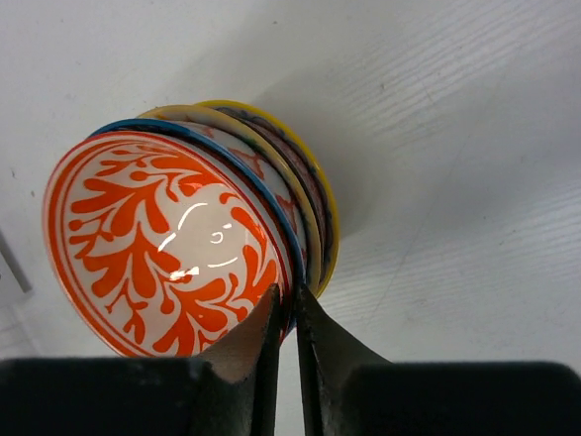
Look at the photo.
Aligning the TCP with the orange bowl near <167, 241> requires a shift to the left.
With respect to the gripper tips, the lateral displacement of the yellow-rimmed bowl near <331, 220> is 19 millimetres right.
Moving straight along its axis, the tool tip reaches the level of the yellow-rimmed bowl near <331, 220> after 40 millimetres.
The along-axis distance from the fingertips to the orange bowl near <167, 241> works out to 42 millimetres.
